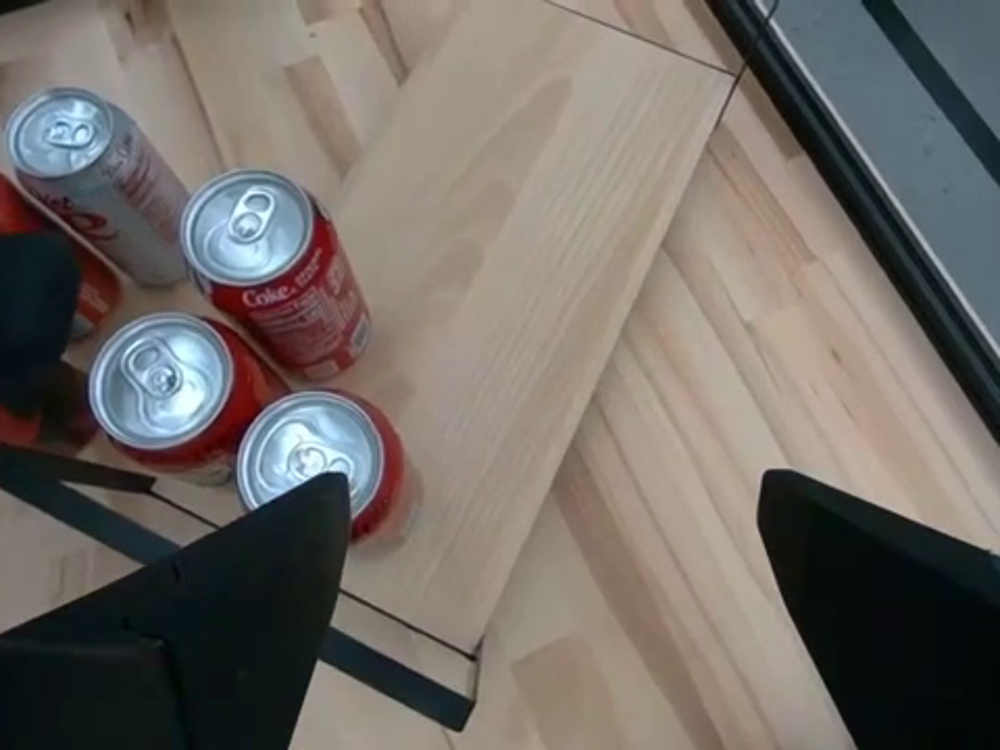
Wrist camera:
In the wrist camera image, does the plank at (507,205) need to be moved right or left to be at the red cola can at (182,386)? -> left
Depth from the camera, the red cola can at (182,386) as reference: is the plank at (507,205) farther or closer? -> farther
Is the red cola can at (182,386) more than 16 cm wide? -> no
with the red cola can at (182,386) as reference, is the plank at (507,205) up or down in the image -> up
